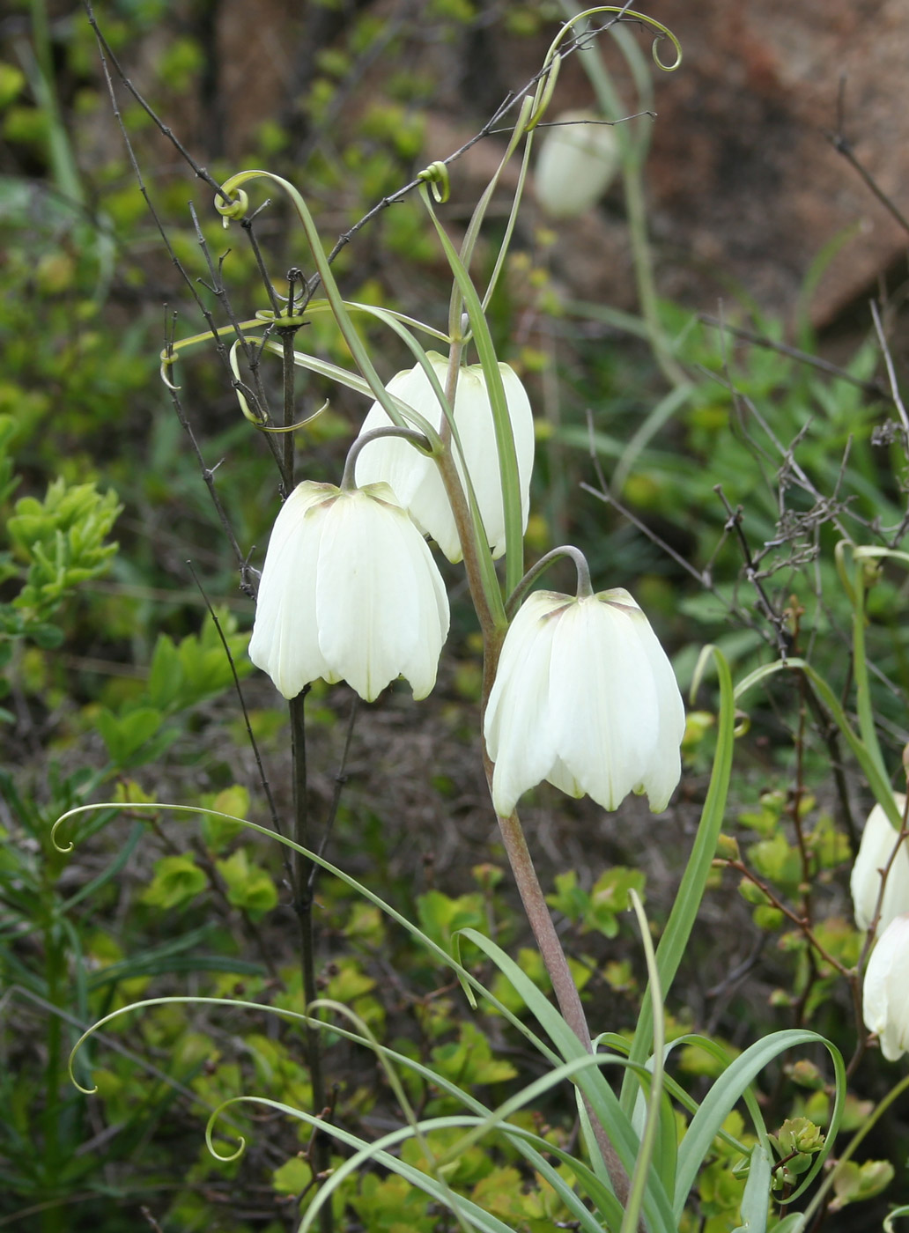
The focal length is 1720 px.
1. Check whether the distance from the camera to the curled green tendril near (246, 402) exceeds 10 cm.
Yes
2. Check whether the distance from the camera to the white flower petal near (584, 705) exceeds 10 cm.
Yes
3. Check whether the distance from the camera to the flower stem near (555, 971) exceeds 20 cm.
Yes
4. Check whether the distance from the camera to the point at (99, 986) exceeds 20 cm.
Yes
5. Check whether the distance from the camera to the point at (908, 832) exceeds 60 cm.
No
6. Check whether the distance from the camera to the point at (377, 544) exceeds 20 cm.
Yes
